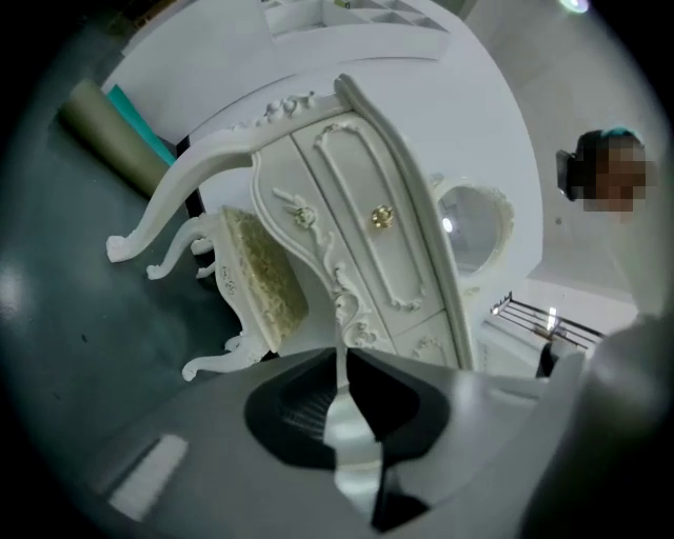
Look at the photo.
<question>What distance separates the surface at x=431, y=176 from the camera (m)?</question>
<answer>0.611</answer>
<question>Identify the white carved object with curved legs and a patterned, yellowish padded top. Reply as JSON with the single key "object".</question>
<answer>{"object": "stool"}</answer>
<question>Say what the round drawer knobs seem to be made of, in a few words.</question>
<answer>Gold-coloured metal</answer>
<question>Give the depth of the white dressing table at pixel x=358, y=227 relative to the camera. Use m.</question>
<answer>0.232</answer>
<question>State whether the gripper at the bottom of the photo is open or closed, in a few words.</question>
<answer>It looks closed</answer>
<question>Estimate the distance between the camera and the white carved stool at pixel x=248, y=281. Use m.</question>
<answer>0.321</answer>
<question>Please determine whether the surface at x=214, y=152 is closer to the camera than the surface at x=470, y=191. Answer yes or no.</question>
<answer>yes</answer>
